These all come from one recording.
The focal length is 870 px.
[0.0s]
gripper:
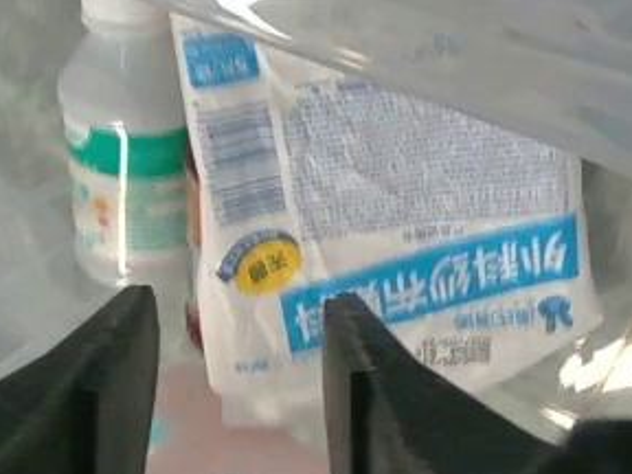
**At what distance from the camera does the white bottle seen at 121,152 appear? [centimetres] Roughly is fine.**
24 centimetres.

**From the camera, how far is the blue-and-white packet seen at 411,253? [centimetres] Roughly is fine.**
20 centimetres.

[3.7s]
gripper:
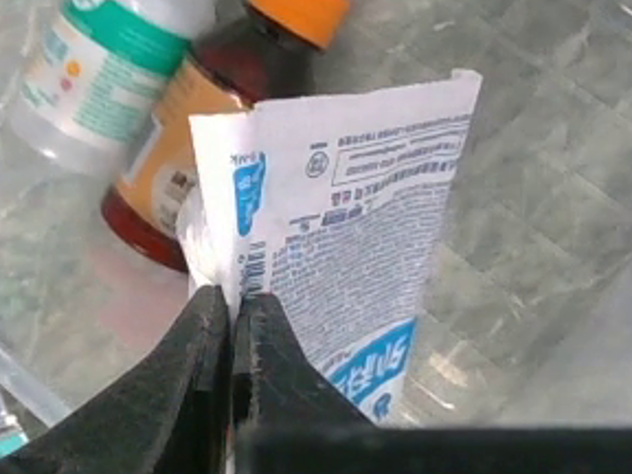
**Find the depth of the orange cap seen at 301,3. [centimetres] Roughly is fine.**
25 centimetres.

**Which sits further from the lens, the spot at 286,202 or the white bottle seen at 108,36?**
The white bottle seen at 108,36.

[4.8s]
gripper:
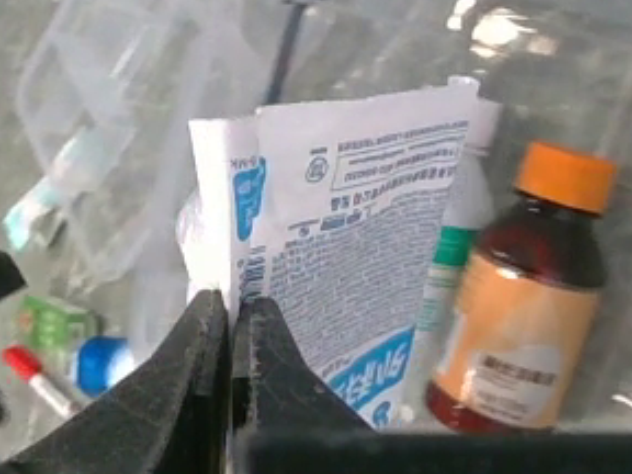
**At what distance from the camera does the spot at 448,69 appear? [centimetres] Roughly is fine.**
35 centimetres.

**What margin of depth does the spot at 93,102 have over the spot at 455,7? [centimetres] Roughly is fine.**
17 centimetres.

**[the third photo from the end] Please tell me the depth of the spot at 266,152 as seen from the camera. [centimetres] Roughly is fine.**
19 centimetres.

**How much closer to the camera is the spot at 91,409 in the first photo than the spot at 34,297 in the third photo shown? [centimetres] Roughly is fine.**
43 centimetres.

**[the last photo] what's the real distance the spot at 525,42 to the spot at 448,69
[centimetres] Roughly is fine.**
3 centimetres.

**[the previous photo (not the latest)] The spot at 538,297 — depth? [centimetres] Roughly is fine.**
28 centimetres.

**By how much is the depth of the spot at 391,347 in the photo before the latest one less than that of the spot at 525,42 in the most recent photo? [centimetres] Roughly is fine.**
12 centimetres.

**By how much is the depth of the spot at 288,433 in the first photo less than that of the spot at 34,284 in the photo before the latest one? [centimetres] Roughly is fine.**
10 centimetres.

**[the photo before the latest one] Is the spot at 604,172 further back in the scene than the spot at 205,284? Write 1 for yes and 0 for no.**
1

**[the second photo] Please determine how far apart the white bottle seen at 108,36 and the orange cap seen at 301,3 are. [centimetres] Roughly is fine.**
6 centimetres.

